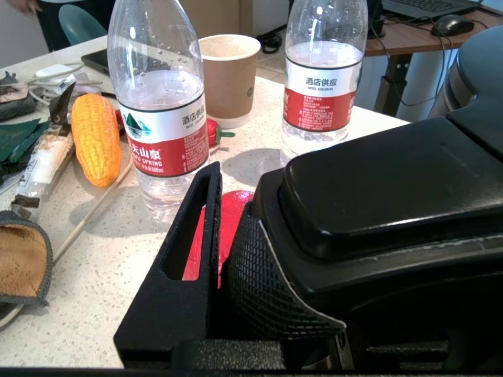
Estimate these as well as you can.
> Where in the image do you see a toy corn, and how far from the camera (in mm)?
[96, 138], 342 millimeters
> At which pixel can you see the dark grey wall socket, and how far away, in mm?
Can't see any dark grey wall socket.
